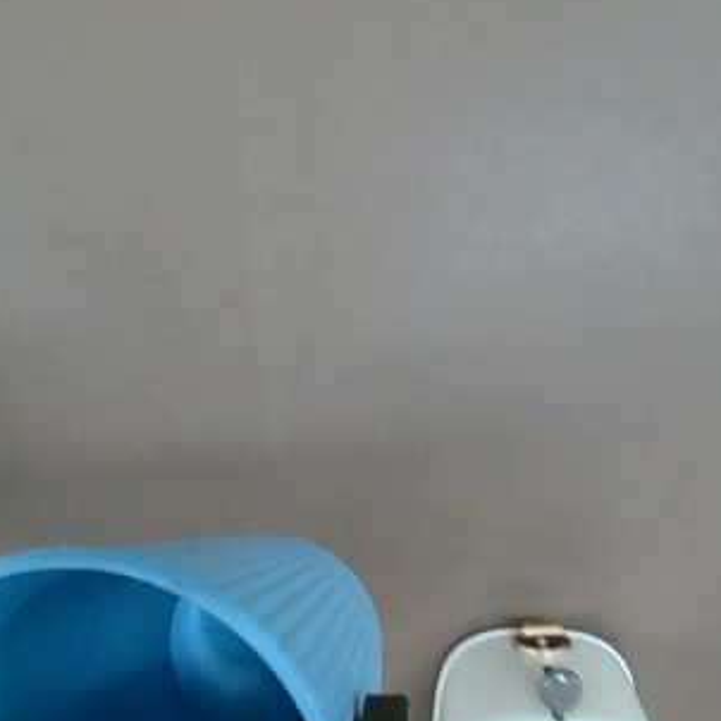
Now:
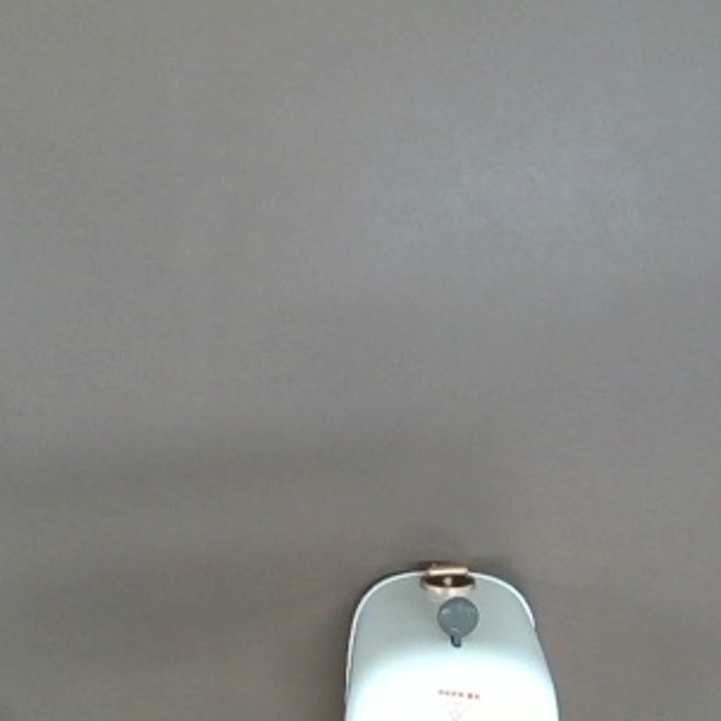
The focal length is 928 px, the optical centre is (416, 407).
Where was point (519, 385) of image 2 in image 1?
[616, 429]
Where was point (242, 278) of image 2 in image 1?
[321, 318]
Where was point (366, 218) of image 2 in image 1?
[452, 254]
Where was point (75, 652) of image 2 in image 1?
hidden
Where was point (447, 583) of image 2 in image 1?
[542, 644]
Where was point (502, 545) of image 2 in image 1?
[598, 601]
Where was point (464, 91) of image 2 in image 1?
[556, 118]
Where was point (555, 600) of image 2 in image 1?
[655, 659]
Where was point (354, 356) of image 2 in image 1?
[439, 400]
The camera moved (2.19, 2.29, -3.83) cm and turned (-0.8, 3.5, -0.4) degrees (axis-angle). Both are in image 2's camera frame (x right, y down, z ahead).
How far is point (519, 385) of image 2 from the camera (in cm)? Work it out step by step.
Same point in image 1: (616, 429)
Lens distortion: small
Corrected for the turn = (616, 429) rotated by (0.8, -3.5, 0.4) degrees = (557, 417)
Shift in x = 557 - 519 = 38 px
Pixels from centre = 557 - 416 = 141 px
Depth = (focal length * move right - pixels from centre * move ahead) / shift = (928 * 2.19 - 141 * (-3.83)) / 38 = (2032.32 - (-540.03)) / 38 = 2572.35 / 38 = 67.7 cm
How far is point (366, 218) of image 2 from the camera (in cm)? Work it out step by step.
Same point in image 1: (452, 254)
Lens distortion: small
Corrected for the turn = (452, 254) rotated by (0.8, -3.5, 0.4) degrees = (396, 241)
Shift in x = 396 - 366 = 30 px
Pixels from centre = 396 - 416 = -20 px
Depth = (focal length * move right - pixels from centre * move ahead) / shift = (928 * 2.19 - (-20) * (-3.83)) / 30 = (2032.32 - 76.6) / 30 = 1955.72 / 30 = 65.2 cm
